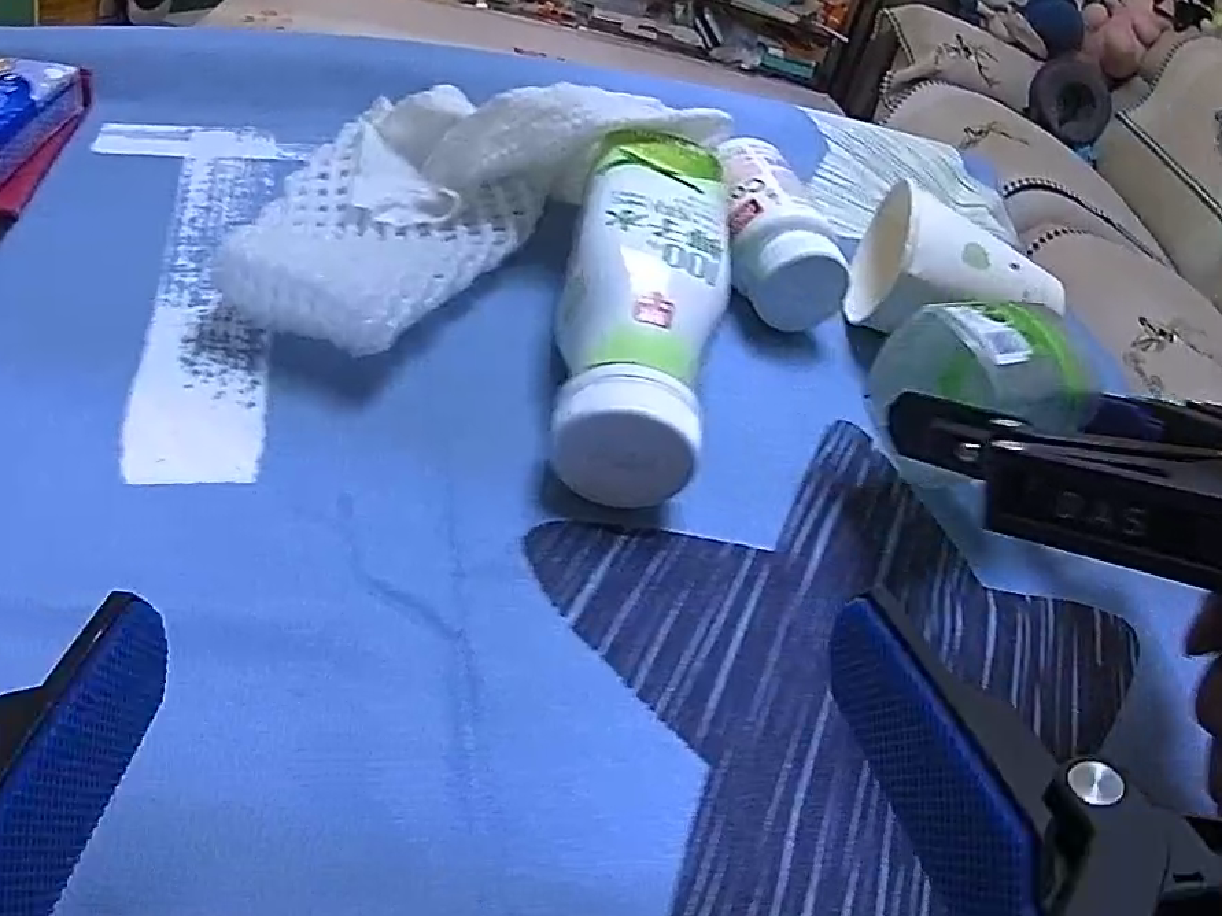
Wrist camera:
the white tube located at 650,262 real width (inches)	1.9
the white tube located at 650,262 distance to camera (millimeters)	250
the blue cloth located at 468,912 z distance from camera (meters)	0.147
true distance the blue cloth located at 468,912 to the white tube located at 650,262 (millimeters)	184
